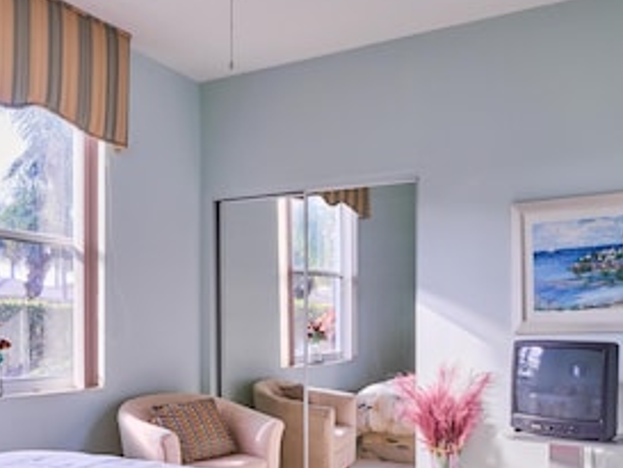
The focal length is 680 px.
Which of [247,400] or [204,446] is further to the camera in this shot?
[247,400]

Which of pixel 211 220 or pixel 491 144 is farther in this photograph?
pixel 211 220

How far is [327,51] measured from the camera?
4.35 m

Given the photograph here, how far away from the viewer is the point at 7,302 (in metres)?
3.57

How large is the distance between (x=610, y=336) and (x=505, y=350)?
0.53 meters

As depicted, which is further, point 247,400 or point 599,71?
point 247,400

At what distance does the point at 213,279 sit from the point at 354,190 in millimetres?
1202

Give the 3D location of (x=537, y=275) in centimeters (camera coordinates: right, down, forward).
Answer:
(118, 22, 351)

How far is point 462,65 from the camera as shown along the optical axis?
3924 mm

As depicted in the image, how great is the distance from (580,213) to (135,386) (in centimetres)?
271

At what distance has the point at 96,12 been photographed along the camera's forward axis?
3898 millimetres

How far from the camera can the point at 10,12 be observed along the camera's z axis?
351 centimetres

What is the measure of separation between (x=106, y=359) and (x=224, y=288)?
40.9 inches

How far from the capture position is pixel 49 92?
3674 mm

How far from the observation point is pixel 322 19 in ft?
12.9

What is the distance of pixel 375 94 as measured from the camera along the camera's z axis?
419 cm

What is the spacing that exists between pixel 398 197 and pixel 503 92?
81cm

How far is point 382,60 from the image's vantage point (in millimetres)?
4201

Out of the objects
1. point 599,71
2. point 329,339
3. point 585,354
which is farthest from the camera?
point 329,339

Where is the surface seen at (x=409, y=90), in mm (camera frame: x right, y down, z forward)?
(574, -803, 4080)

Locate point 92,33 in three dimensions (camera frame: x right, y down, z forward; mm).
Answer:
(-1177, -1056, 3956)

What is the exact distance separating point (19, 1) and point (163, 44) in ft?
2.99

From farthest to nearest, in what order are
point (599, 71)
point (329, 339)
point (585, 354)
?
point (329, 339), point (599, 71), point (585, 354)
